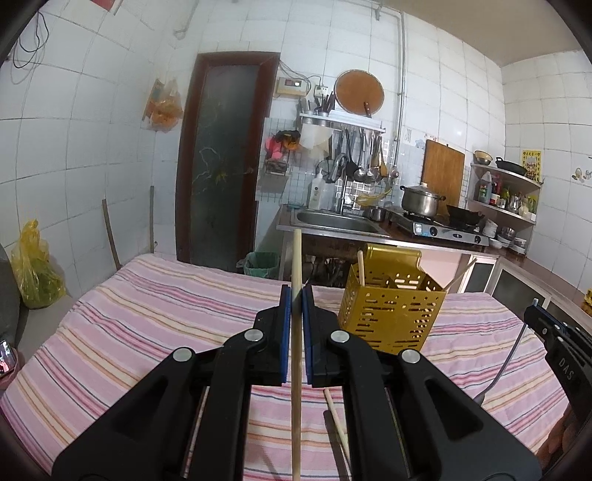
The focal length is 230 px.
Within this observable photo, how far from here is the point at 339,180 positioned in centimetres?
148.7

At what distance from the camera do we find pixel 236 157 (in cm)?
152.5

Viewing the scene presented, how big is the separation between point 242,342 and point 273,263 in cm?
146.4

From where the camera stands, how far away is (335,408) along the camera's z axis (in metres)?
0.223

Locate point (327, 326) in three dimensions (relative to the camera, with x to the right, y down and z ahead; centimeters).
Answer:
(1.2, 3.4, 8.0)

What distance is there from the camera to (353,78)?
1325mm

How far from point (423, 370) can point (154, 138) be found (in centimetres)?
196.5

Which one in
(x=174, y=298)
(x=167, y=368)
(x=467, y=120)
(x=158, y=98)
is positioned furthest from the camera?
(x=467, y=120)

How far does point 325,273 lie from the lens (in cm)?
146.7

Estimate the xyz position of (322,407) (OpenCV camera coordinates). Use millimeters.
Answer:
(33, 214, 225)

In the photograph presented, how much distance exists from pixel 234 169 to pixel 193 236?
2.047 ft

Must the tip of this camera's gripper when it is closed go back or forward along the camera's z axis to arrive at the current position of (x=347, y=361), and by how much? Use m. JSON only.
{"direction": "back", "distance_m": 0.070}

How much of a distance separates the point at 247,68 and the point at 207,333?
172.6 cm

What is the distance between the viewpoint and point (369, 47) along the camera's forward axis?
4.120 feet

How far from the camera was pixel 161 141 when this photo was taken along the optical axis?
57.11 inches

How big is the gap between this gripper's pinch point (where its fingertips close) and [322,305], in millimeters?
344

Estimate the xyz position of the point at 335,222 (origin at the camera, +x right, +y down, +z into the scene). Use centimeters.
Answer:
(22.1, -7.5, 127.3)

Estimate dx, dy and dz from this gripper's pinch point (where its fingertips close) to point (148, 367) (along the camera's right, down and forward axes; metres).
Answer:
(-0.197, 0.142, 0.092)

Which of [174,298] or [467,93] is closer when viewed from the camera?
[174,298]

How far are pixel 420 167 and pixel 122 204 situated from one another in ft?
7.126

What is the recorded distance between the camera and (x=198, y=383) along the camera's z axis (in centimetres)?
5.4

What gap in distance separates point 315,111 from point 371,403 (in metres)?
1.580

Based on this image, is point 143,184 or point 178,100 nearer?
point 178,100

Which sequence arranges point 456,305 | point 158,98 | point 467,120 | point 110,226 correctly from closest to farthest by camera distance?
point 456,305 → point 110,226 → point 158,98 → point 467,120

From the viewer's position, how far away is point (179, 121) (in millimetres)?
1413

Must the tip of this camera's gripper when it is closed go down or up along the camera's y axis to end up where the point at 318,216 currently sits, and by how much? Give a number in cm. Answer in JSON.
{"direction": "up", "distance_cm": 15.3}
